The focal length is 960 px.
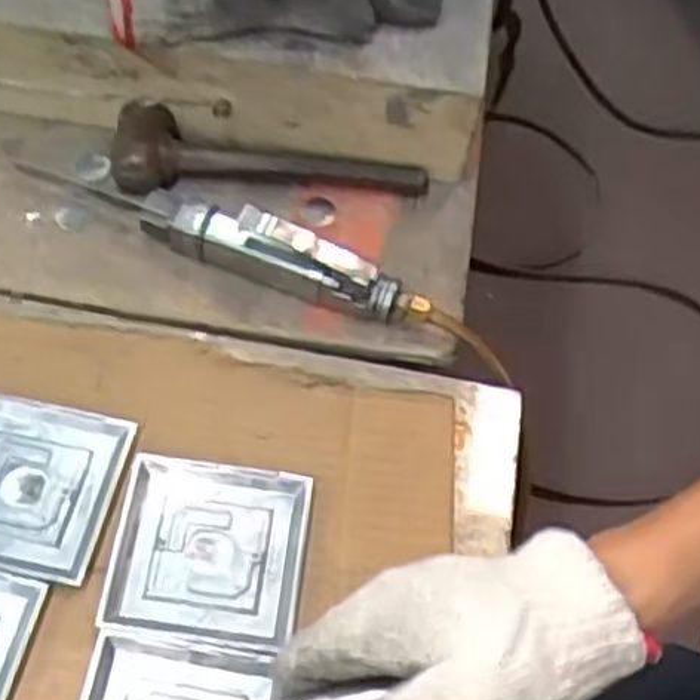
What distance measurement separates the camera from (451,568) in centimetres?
36.5

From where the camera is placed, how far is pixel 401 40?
578mm

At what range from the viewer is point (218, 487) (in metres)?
0.477

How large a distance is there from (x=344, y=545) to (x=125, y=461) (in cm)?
11.9

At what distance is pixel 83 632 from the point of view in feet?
1.431

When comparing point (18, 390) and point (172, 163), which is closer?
point (18, 390)

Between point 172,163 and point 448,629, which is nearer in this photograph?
point 448,629

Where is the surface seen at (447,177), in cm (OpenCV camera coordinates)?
(5.9, -10.6, 60.0)

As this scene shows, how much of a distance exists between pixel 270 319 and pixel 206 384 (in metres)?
0.058

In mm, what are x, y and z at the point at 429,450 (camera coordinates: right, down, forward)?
(41, 52, 499)

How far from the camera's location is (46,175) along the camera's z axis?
0.606 meters

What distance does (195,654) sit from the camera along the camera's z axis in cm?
43.1

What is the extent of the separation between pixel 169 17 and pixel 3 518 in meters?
0.299

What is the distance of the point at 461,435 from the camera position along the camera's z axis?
0.512m

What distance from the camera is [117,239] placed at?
1.892 ft

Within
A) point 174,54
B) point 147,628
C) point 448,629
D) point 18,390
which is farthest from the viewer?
point 174,54

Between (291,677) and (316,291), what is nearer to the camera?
(291,677)

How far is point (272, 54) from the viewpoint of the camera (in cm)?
57.3

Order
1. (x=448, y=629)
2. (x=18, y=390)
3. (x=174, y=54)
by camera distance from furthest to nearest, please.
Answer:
1. (x=174, y=54)
2. (x=18, y=390)
3. (x=448, y=629)

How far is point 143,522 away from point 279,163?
248mm

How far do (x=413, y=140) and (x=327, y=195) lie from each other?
6.5cm

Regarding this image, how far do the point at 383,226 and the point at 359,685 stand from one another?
1.045 ft

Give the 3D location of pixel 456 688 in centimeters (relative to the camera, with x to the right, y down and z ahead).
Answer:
(3.7, 11.9, 33.4)
